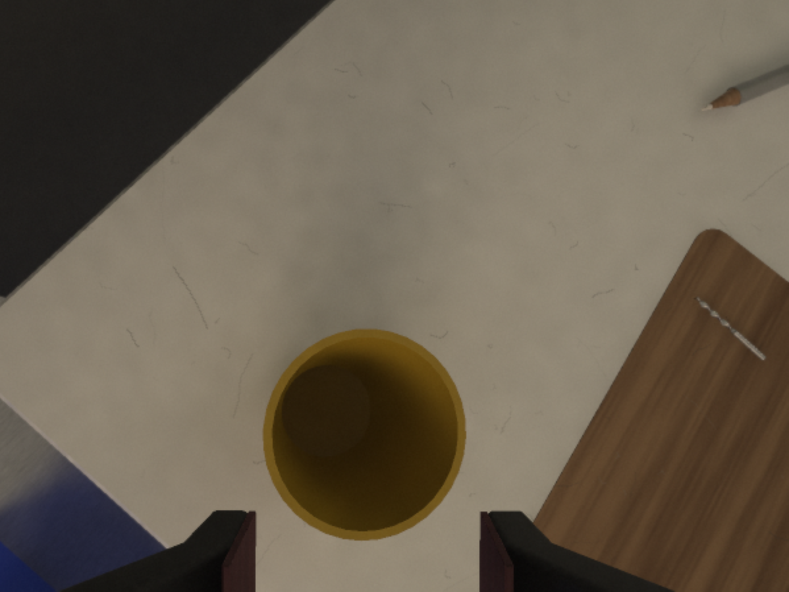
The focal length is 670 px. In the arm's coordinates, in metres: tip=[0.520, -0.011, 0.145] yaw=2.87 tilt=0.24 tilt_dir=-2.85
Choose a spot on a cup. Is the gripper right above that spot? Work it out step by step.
Cup: pixel (364, 434)
Going straight down, the gripper lands at: (293, 449)
Offset right in the picture: about 0.036 m
Offset up in the picture: about 0.004 m
Picture right, in the arm's axes = (cos(yaw), sin(yaw)) = (cos(2.87), sin(2.87)) = (-0.963, 0.268)
Picture up, in the arm's axes = (-sin(yaw), cos(yaw)) = (-0.268, -0.963)
Move = offset right * picture right + offset up * picture up = 0.036 * (-0.963, 0.268) + 0.004 * (-0.268, -0.963) = (-0.036, 0.006) m
Goal = tip + move = (0.520, -0.011) + (-0.036, 0.006) = (0.484, -0.005) m
Length of the move = sqrt((-0.036)^2 + 0.006^2) = 0.036 m
Lined up (within 0.02 m)? 0.036 >= 0.02, so no
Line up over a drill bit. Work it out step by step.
Drill bit: pixel (733, 330)
Going straight down, the gripper lands at: (293, 449)
Offset right in the picture: about 0.244 m
Offset up in the picture: about 0.056 m
Picture right, in the arm's axes = (cos(yaw), sin(yaw)) = (cos(2.87), sin(2.87)) = (-0.963, 0.268)
Picture up, in the arm's axes = (-sin(yaw), cos(yaw)) = (-0.268, -0.963)
Move = offset right * picture right + offset up * picture up = 0.244 * (-0.963, 0.268) + 0.056 * (-0.268, -0.963) = (-0.250, 0.011) m
Goal = tip + move = (0.520, -0.011) + (-0.250, 0.011) = (0.270, 0.000) m
Length of the move = sqrt((-0.250)^2 + 0.011^2) = 0.250 m
Already lined up (within 0.02 m)? 0.250 >= 0.02, so no
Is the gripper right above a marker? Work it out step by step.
Marker: pixel (752, 88)
Going straight down, the gripper lands at: (293, 449)
Offset right in the picture: about 0.262 m
Offset up in the picture: about 0.192 m
Picture right, in the arm's axes = (cos(yaw), sin(yaw)) = (cos(2.87), sin(2.87)) = (-0.963, 0.268)
Picture up, in the arm's axes = (-sin(yaw), cos(yaw)) = (-0.268, -0.963)
Move = offset right * picture right + offset up * picture up = 0.262 * (-0.963, 0.268) + 0.192 * (-0.268, -0.963) = (-0.304, -0.115) m
Goal = tip + move = (0.520, -0.011) + (-0.304, -0.115) = (0.216, -0.126) m
Length of the move = sqrt((-0.304)^2 + (-0.115)^2) = 0.325 m
Lined up (within 0.02 m)? 0.325 >= 0.02, so no
